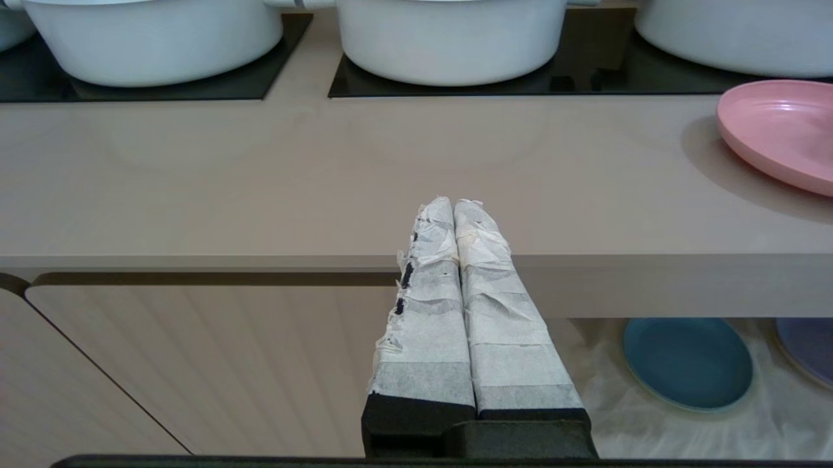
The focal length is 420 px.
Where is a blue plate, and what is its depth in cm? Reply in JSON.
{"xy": [687, 363], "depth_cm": 65.4}
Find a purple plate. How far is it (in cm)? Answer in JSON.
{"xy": [809, 344], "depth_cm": 63.7}
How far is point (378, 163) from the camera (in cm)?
38.2
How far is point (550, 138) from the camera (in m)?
0.403
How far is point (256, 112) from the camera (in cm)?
44.7
